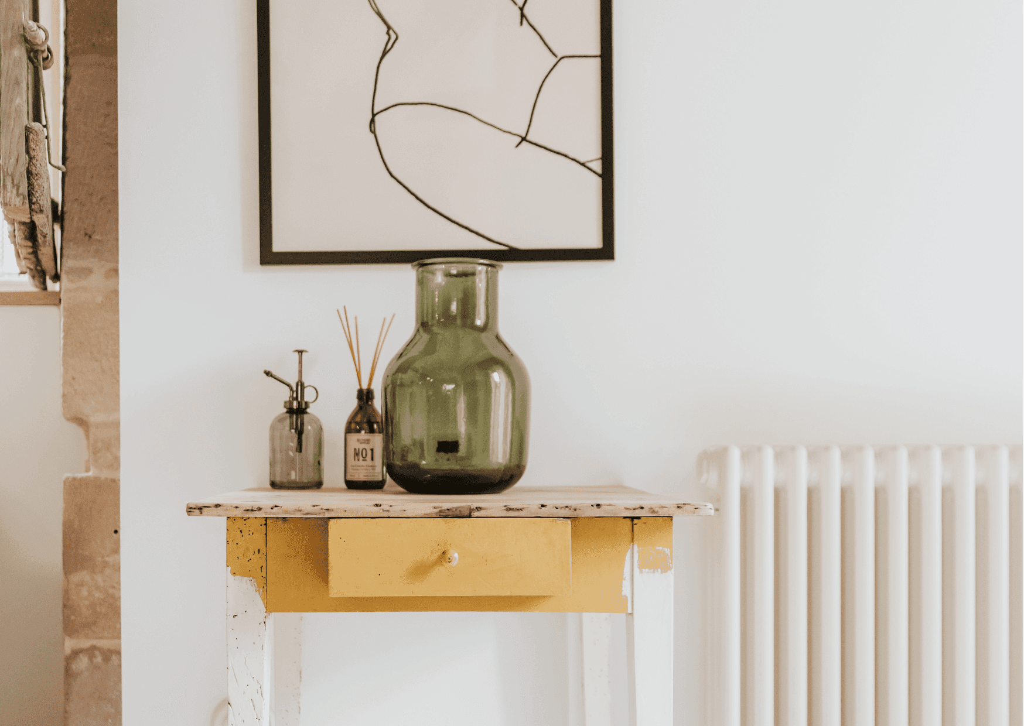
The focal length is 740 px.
[INFO] the glass spray bottle located at [296, 439] actual length: 23 cm.
[INFO] nearer to lens (the glass spray bottle located at [296, 439] / the distressed wooden tabletop located at [444, 502]): The distressed wooden tabletop.
[INFO] the amber glass bottle located at [365, 444] measured width: 6 cm.
[INFO] object length the amber glass bottle located at [365, 444]: 16 cm.
